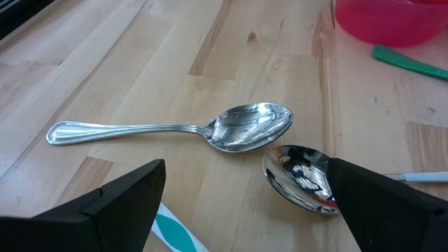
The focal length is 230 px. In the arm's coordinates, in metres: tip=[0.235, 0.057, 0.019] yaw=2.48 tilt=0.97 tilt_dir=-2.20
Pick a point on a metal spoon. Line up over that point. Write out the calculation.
Metal spoon: pixel (253, 123)
Spot straight below the gripper: (245, 194)
Offset right in the image ≈ 0.007 m
Offset up in the image ≈ 0.043 m
Image right, in the arm's axes = (cos(yaw), sin(yaw)) = (cos(2.48), sin(2.48)) = (-0.789, 0.614)
Image up, in the arm's axes = (-sin(yaw), cos(yaw)) = (-0.614, -0.789)
Move = offset right * image right + offset up * image up = 0.007 * (-0.789, 0.614) + 0.043 * (-0.614, -0.789) = (-0.032, -0.030) m
Target = tip + move = (0.235, 0.057) + (-0.032, -0.030) = (0.203, 0.027) m
Distance to move = sqrt((-0.032)^2 + (-0.030)^2) = 0.044 m
Lined up already (within 0.02 m)? 0.044 >= 0.02, so no
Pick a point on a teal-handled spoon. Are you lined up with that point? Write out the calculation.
Teal-handled spoon: pixel (385, 54)
Spot straight below the gripper: (245, 194)
Offset right in the image ≈ 0.135 m
Offset up in the image ≈ 0.126 m
Image right, in the arm's axes = (cos(yaw), sin(yaw)) = (cos(2.48), sin(2.48)) = (-0.789, 0.614)
Image up, in the arm's axes = (-sin(yaw), cos(yaw)) = (-0.614, -0.789)
Move = offset right * image right + offset up * image up = 0.135 * (-0.789, 0.614) + 0.126 * (-0.614, -0.789) = (-0.184, -0.017) m
Target = tip + move = (0.235, 0.057) + (-0.184, -0.017) = (0.051, 0.040) m
Distance to move = sqrt((-0.184)^2 + (-0.017)^2) = 0.185 m
Lined up (within 0.02 m)? 0.185 >= 0.02, so no
